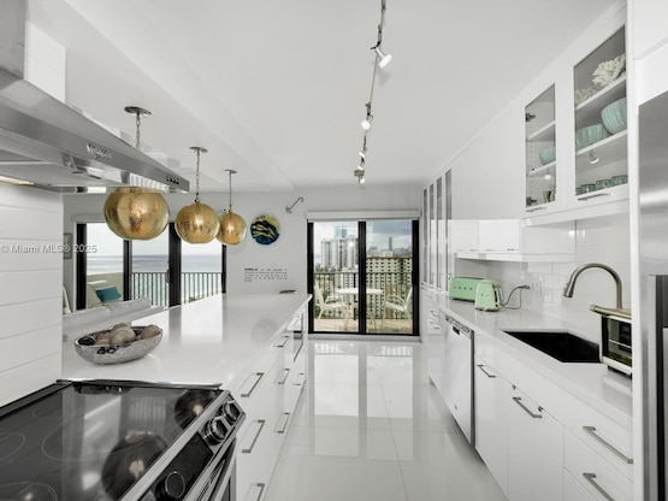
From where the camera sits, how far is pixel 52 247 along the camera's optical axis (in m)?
1.30

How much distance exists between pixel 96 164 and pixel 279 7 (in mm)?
1121

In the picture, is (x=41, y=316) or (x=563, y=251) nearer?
(x=41, y=316)

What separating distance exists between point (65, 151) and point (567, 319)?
2.79 m

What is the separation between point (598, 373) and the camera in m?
1.43

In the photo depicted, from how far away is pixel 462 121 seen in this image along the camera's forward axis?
2.94 metres

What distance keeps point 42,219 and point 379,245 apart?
4950 mm

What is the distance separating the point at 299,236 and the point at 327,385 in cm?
284

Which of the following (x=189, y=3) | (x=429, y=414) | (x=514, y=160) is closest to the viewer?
(x=189, y=3)

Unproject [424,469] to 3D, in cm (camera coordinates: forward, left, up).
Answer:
(227, -58, -140)

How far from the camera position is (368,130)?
318 centimetres

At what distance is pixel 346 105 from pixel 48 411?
2.42 meters

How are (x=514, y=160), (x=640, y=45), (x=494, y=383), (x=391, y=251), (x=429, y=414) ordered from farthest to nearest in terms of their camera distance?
(x=391, y=251) → (x=429, y=414) → (x=514, y=160) → (x=494, y=383) → (x=640, y=45)

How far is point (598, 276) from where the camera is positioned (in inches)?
83.1

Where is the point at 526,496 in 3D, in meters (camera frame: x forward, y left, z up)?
(1.65, -0.89, -1.14)

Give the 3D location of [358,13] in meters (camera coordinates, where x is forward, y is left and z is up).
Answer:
(1.60, -0.11, 1.08)

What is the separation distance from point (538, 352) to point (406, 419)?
155 cm

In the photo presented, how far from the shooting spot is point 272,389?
206 centimetres

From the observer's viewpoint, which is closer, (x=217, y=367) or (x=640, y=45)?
(x=640, y=45)

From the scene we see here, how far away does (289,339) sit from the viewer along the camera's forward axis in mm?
2645

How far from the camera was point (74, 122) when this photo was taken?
90 centimetres

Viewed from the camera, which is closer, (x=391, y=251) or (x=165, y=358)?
(x=165, y=358)

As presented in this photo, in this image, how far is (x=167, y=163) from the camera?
346cm
